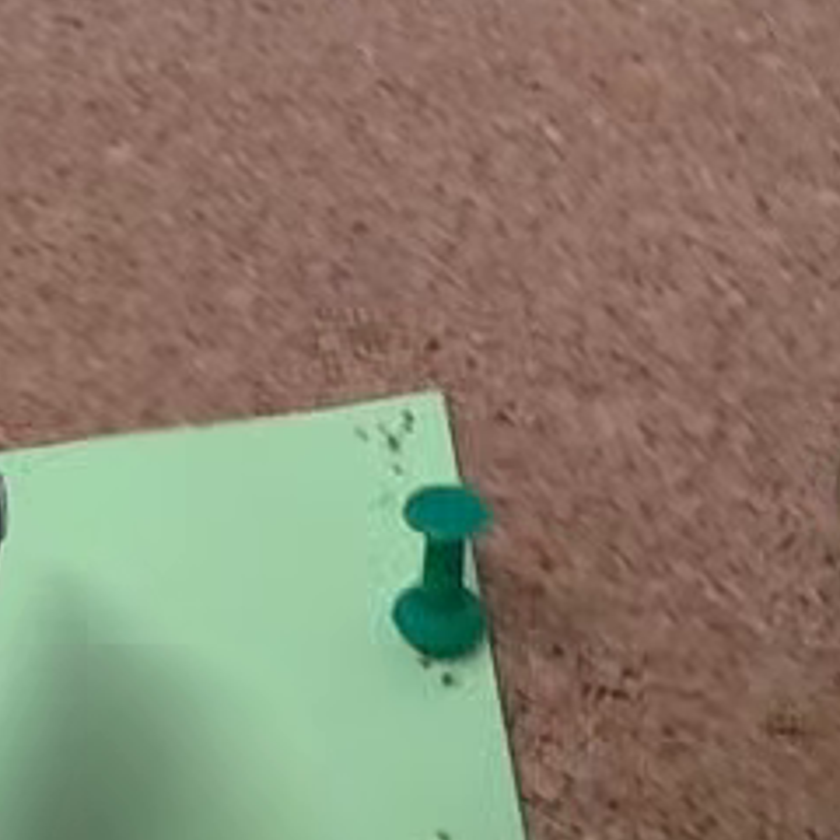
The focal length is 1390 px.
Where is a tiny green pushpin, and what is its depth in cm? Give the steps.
Position in the image: (439, 617)
Edges: (438, 656), (443, 488)
Size in the image = √((443 - 438)² + (656 - 488)²) = 168 px
Physical size ≈ 1.4 cm
Distance from the camera = focal length × physical size / size in the image = 1390 × 1.4 / 168 = 11.6 cm
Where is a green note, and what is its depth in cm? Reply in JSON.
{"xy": [222, 775], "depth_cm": 10.7}
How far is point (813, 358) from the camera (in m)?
0.130
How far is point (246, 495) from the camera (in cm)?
12.6
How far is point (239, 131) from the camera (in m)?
0.162
